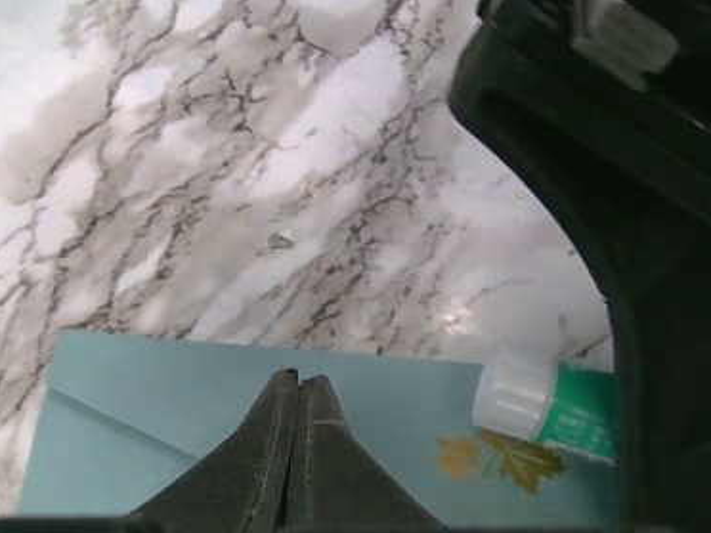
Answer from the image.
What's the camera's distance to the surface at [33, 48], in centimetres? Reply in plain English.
In this image, the depth of the surface at [33, 48] is roughly 24.1 centimetres.
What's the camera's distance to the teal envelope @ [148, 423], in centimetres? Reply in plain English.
In this image, the depth of the teal envelope @ [148, 423] is roughly 18.3 centimetres.
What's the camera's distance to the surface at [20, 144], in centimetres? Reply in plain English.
In this image, the depth of the surface at [20, 144] is roughly 22.2 centimetres.
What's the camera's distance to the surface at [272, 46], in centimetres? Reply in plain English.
In this image, the depth of the surface at [272, 46] is roughly 24.7 centimetres.
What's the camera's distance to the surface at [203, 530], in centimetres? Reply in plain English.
In this image, the depth of the surface at [203, 530] is roughly 7.3 centimetres.
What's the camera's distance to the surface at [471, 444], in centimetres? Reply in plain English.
In this image, the depth of the surface at [471, 444] is roughly 18.4 centimetres.
